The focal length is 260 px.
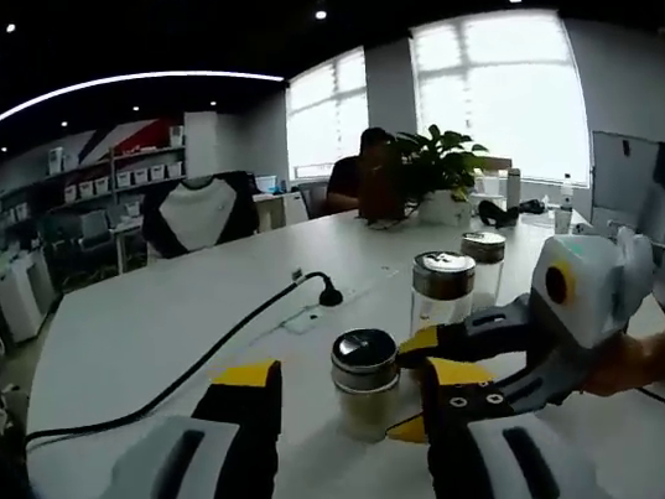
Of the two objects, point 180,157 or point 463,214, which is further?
point 180,157

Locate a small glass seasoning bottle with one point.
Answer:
(364, 381)

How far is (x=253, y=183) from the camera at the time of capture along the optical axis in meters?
3.127

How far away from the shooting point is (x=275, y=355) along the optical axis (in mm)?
287

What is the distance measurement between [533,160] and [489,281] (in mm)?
2315

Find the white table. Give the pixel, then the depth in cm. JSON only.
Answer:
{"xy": [172, 349], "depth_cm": 29.2}

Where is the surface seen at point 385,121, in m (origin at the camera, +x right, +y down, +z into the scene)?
(0.579, -1.442, 2.657)

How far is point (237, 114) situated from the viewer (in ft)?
15.197

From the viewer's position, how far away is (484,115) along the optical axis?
1.912 meters

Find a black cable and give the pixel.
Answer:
(208, 358)

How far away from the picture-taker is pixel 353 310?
381 mm

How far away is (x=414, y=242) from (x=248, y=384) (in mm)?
687

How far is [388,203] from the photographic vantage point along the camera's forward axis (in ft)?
3.175

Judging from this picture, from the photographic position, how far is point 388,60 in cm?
237.0

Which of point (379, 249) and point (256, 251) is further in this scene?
point (256, 251)

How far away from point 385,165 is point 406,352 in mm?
830

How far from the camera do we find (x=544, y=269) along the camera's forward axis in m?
0.127

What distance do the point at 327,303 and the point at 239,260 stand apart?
1.199 feet

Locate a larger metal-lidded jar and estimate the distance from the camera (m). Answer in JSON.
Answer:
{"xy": [441, 291], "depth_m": 0.187}

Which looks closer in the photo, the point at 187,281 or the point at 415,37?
the point at 187,281

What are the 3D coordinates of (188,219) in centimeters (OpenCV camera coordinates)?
(-54.7, -11.0, 88.1)
